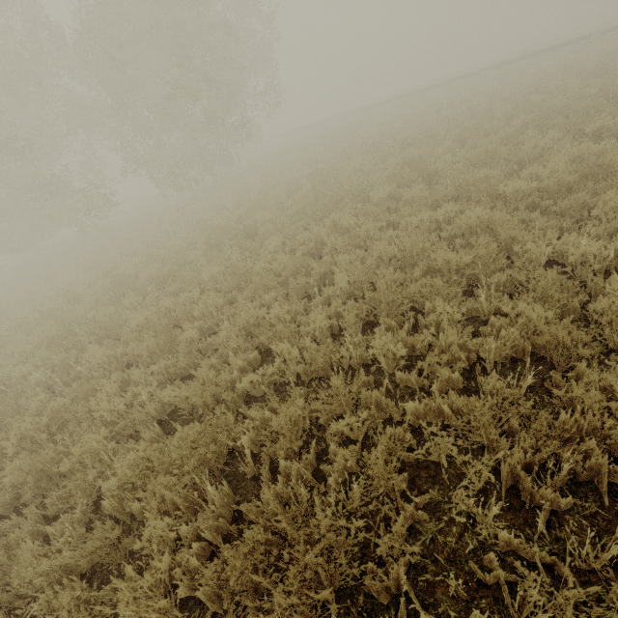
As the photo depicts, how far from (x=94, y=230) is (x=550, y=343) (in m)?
27.8

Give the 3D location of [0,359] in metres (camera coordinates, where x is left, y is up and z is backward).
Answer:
(8.11, -1.33, -8.12)

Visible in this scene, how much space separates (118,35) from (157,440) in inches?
766

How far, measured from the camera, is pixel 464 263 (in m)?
4.71

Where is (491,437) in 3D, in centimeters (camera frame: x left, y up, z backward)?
(-166, -117, -280)

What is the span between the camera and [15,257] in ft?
62.3

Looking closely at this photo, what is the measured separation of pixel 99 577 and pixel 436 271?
5967 millimetres

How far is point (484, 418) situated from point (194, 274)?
763 centimetres

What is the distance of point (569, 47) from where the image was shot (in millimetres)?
20891

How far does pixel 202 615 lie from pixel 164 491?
108 cm

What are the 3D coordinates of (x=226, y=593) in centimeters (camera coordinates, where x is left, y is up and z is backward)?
(67, -231, -251)

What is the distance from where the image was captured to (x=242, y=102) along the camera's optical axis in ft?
76.4

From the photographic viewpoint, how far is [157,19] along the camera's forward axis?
1616cm

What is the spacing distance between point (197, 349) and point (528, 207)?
7.14 metres

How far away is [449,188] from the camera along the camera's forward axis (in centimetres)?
785

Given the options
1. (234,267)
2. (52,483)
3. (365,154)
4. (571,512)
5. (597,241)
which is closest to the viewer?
(571,512)

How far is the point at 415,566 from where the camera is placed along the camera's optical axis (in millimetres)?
2461

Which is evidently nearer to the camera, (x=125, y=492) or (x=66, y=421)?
(x=125, y=492)

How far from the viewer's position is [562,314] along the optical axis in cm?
392

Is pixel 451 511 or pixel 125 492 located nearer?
pixel 451 511

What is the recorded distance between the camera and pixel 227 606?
8.05 ft

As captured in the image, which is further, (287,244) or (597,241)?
(287,244)

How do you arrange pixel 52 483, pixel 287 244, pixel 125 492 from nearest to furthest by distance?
pixel 125 492, pixel 52 483, pixel 287 244
